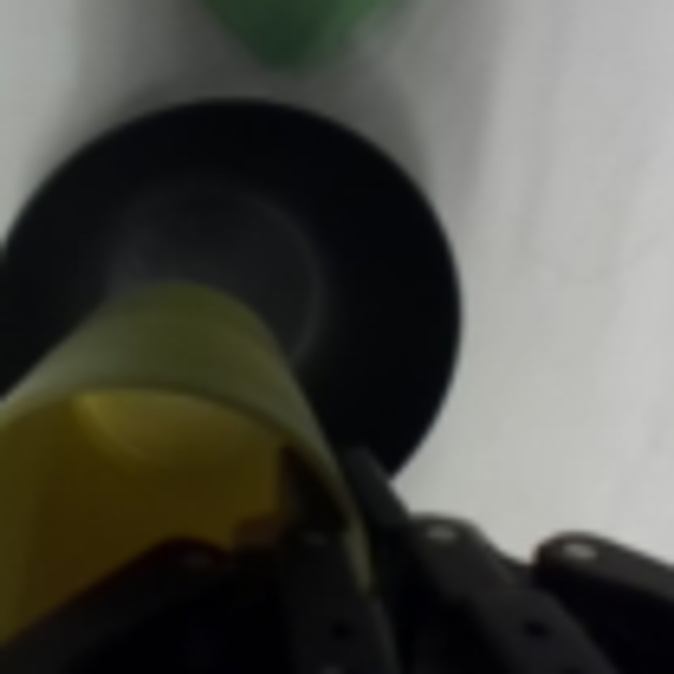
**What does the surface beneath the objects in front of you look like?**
It is a pale, whitish-grey surface with faint streaks.

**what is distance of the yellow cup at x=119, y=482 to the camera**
19.7 cm

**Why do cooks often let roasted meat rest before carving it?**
Resting helps the meat hold on to its juices when it is cut.

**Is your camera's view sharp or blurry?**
The view is blurry, with soft edges throughout.

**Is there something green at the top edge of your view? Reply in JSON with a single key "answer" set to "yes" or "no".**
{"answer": "yes"}

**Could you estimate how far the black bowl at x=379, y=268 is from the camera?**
32.7 cm

